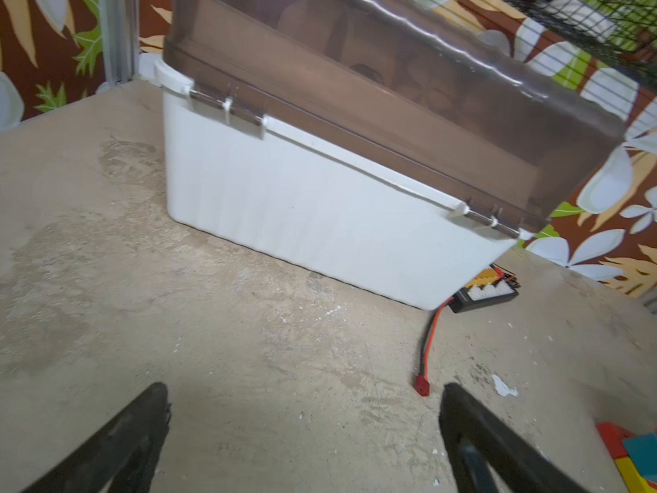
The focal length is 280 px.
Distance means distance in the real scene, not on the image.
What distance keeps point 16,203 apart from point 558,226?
84.4cm

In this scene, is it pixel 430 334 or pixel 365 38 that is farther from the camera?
pixel 430 334

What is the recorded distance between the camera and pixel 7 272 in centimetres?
17.4

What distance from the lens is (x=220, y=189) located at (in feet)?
0.756

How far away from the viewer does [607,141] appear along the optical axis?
0.204 metres

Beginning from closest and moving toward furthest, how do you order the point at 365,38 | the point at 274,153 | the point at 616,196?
the point at 365,38 → the point at 274,153 → the point at 616,196

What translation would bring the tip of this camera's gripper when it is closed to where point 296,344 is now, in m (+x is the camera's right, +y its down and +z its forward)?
(-0.019, 0.029, 0.143)

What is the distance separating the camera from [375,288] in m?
0.307

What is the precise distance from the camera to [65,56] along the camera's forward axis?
0.348 metres

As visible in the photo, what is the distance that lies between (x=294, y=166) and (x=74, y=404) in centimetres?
19.9

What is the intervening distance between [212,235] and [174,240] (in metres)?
0.036

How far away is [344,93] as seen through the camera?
0.614 ft

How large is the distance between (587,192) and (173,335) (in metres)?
0.728

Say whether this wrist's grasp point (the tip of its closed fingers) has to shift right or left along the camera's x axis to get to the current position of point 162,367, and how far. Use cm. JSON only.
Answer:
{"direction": "left", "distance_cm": 10.5}

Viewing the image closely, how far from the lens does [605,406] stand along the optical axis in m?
0.365

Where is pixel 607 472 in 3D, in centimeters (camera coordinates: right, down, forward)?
(26.8, 20.4, 29.4)

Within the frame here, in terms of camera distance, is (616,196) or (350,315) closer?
(350,315)

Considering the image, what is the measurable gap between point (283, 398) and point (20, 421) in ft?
0.490

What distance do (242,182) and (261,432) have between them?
17.4 cm

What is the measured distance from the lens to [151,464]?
80 millimetres

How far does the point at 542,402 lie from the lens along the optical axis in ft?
1.054

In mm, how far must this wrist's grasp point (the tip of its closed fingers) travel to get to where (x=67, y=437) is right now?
149

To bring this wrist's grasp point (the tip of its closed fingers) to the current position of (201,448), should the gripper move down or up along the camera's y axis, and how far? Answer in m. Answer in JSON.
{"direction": "down", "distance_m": 0.065}

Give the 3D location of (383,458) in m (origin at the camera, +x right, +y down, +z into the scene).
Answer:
(0.039, 0.145, 0.208)

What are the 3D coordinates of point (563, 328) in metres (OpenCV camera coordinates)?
(0.353, 0.116, 0.453)

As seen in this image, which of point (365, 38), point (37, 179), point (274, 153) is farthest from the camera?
point (37, 179)

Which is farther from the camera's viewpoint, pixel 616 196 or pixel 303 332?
pixel 616 196
